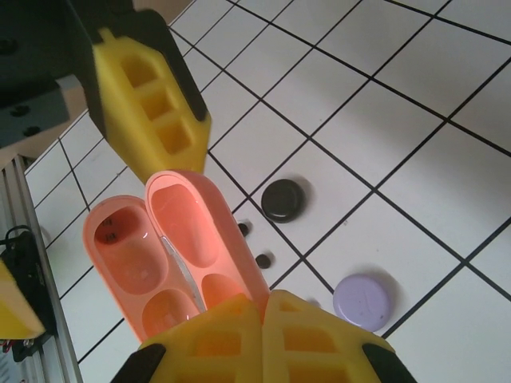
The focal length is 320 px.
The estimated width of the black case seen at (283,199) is 48 mm.
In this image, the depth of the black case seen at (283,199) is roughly 337 mm.
